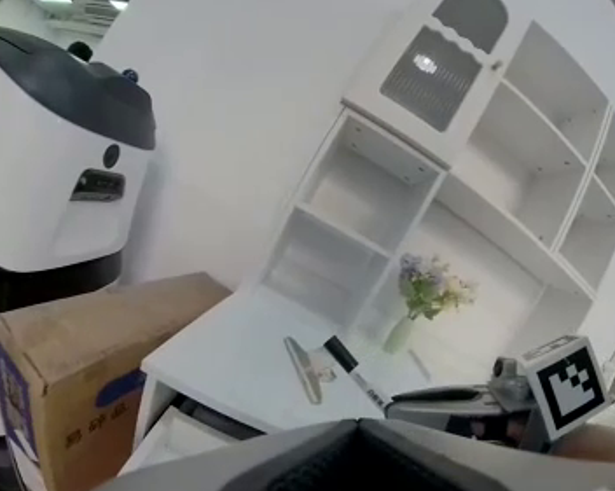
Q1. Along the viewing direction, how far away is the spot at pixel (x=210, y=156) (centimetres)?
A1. 89.2 cm

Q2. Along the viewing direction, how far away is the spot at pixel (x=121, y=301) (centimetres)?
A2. 48.5 cm

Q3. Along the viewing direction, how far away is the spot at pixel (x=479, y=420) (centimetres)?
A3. 15.1 cm

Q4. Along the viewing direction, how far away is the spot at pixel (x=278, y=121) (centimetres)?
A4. 86.3 cm

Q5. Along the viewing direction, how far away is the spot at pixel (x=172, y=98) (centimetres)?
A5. 89.9 cm

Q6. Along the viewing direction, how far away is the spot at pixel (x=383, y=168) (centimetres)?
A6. 81.8 cm

